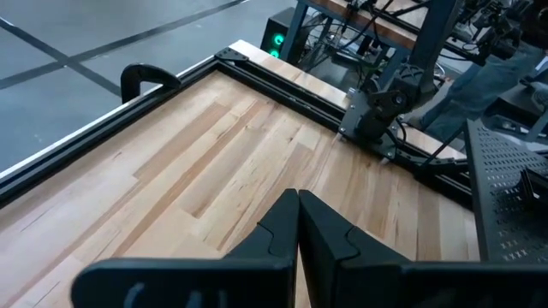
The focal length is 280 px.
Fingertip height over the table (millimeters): 255
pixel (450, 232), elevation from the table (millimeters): 0
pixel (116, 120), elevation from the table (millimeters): 15
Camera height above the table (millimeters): 340
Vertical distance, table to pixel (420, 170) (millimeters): 19
